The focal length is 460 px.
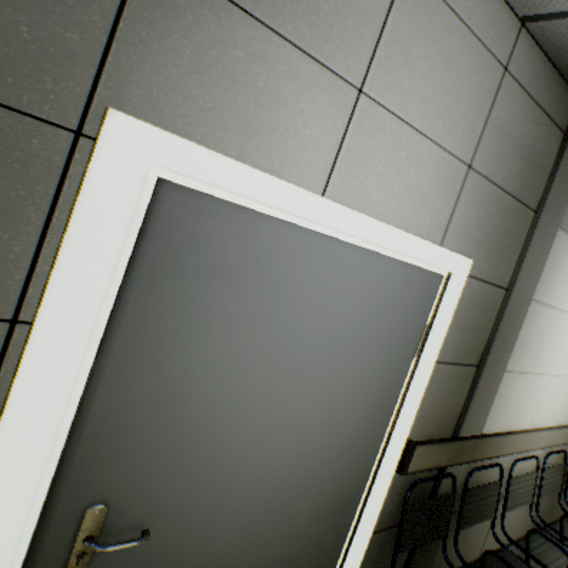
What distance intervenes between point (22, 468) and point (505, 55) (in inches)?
94.5

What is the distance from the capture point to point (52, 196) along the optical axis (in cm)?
113

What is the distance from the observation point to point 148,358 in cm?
142

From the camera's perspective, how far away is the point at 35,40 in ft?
3.26

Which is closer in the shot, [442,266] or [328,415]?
[328,415]

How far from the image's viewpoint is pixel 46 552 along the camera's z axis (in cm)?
145

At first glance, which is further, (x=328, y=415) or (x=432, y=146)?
(x=328, y=415)

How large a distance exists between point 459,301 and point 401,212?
0.77 meters

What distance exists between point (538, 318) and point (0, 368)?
10.1 ft

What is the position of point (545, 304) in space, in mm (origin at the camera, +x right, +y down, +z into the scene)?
(1799, 127, 3072)

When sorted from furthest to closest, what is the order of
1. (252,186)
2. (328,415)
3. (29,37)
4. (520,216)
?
(520,216) > (328,415) > (252,186) > (29,37)

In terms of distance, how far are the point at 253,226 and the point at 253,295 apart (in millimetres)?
241

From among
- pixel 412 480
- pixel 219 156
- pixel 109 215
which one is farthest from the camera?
pixel 412 480

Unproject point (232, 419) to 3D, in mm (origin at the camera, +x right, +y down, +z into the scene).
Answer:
(-176, 470, 1702)

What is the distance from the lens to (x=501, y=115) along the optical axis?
2.10 metres

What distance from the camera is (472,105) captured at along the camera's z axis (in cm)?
195

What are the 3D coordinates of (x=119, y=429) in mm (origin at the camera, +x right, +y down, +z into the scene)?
(-483, 423, 1448)

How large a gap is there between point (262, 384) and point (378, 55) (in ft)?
4.15

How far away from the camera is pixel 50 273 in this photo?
118cm

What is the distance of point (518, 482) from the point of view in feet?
11.6

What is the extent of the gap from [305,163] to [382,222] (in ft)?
1.51

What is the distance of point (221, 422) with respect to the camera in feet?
5.50

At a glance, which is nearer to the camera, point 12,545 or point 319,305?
point 12,545
